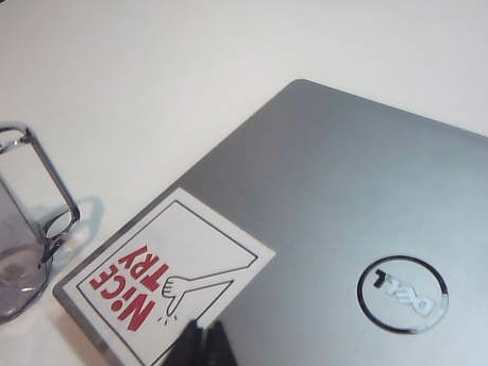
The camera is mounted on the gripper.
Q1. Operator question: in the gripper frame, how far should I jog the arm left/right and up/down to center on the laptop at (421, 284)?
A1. right 0.087 m, down 0.091 m

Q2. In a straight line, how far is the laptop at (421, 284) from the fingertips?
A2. 0.162 m

